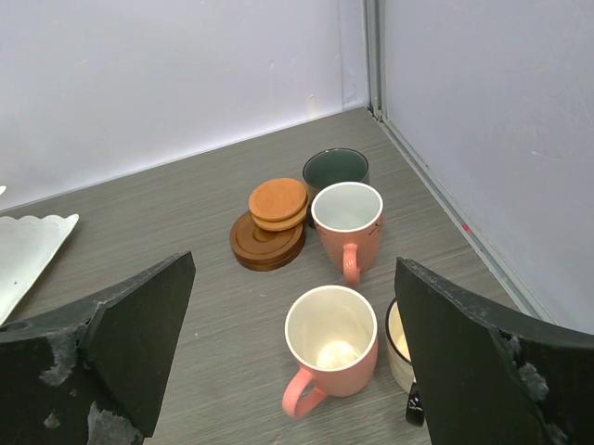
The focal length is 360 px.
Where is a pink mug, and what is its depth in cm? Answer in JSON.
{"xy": [330, 324], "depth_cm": 37.7}
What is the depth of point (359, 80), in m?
0.758
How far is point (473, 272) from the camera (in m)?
0.447
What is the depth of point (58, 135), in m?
0.687
